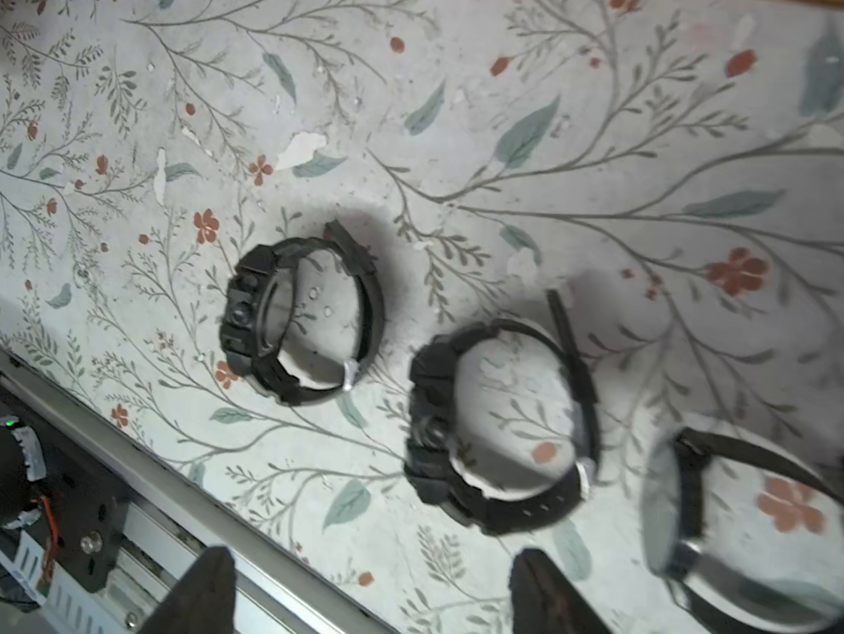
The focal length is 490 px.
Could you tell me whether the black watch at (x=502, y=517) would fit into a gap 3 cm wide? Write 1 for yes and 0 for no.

0

